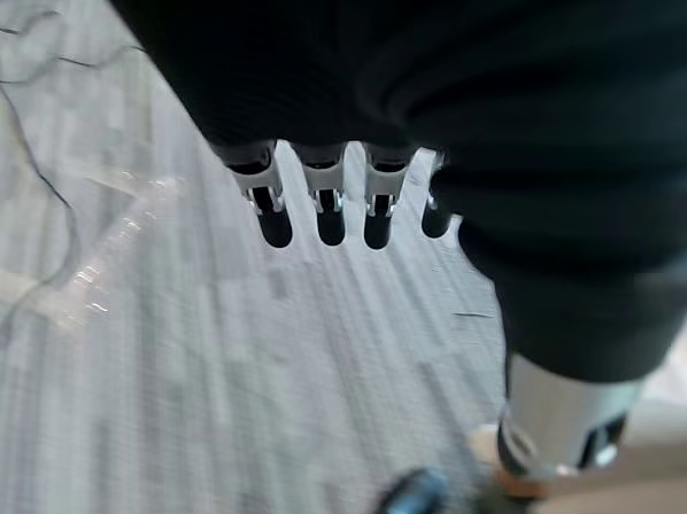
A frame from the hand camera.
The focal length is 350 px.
Q1. Depth to the point at column 580, row 353, please. I need it in inches. Tell me briefly.
A1. The point at column 580, row 353 sits about 3.1 in away.

Q2. Who's farther from the camera here, the point at column 141, row 289 or the point at column 510, row 384? Tell me briefly.
A2. It's the point at column 141, row 289.

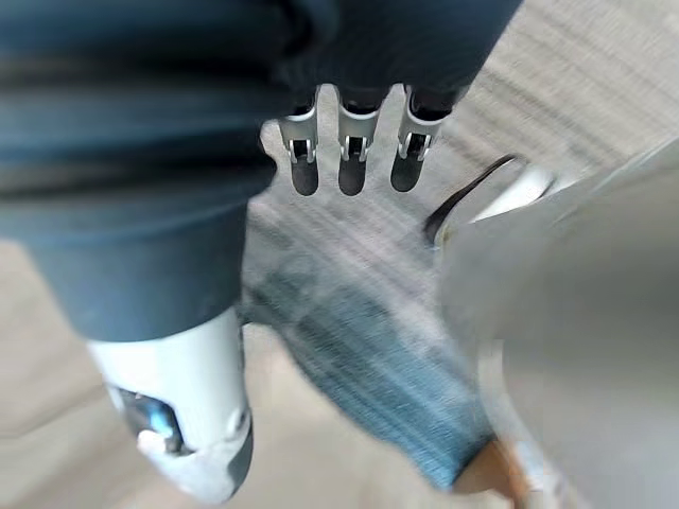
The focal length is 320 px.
Q3. Depth to the point at column 665, row 80, please. I need it in inches. Tell me briefly.
A3. The point at column 665, row 80 sits about 19.0 in away.

Q4. Who's farther from the camera here, the point at column 48, row 190 or the point at column 395, row 225? Tell me briefly.
A4. It's the point at column 395, row 225.

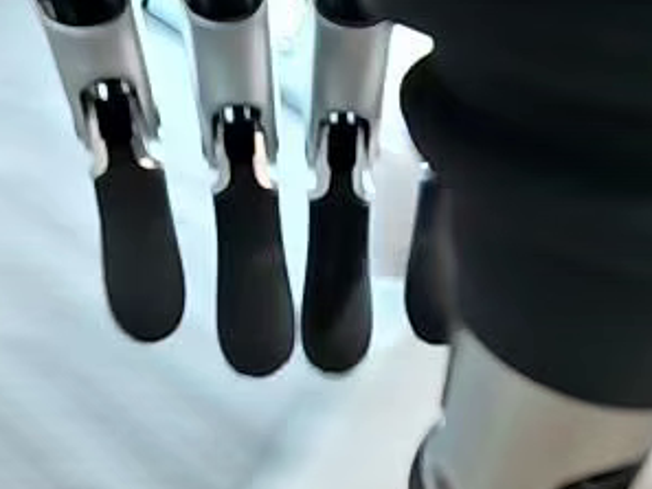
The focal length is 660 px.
Q5. Depth to the point at column 628, row 310, please. I need it in inches. Tell me briefly.
A5. The point at column 628, row 310 sits about 3.0 in away.

Q6. Who's farther from the camera here, the point at column 650, row 455 or the point at column 271, row 345? Tell me briefly.
A6. It's the point at column 271, row 345.

